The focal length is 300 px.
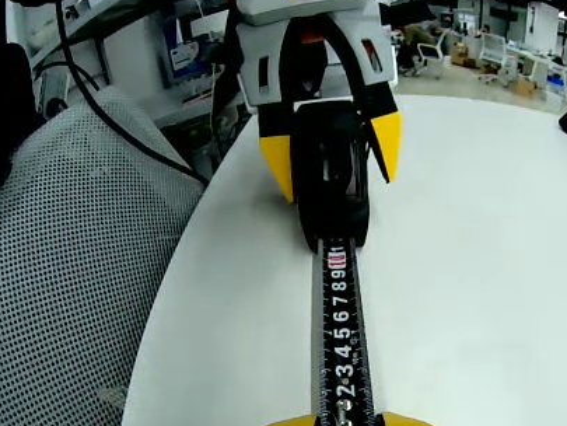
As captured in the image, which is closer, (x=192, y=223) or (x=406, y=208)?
(x=406, y=208)

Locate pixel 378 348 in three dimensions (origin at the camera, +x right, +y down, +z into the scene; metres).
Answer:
(0.047, 0.069, 0.135)

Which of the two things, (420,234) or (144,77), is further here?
(144,77)

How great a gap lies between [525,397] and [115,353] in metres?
0.260

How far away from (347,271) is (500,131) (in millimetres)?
339

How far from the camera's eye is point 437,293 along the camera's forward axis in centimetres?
15.2

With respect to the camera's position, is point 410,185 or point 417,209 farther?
point 410,185

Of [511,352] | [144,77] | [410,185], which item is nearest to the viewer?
[511,352]

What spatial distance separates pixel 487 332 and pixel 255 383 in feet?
0.428

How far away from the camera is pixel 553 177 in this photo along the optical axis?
0.224 metres

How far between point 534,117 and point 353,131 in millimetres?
458

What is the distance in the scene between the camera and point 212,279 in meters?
0.200

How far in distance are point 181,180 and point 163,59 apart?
2806 millimetres

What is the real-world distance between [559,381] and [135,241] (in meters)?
0.315

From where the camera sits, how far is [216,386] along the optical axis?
13.7 centimetres

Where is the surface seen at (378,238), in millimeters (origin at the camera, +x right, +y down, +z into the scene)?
(66, 17, 197)

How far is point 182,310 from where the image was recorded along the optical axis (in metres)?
0.183

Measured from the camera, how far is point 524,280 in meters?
0.141

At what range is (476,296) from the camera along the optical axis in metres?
0.143

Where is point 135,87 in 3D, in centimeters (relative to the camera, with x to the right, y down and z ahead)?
(-134.1, -113.4, 221.5)

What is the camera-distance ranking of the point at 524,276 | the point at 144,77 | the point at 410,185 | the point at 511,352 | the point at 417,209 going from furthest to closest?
the point at 144,77, the point at 410,185, the point at 417,209, the point at 524,276, the point at 511,352

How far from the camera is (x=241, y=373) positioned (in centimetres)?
14.0

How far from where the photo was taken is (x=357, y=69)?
0.569 ft
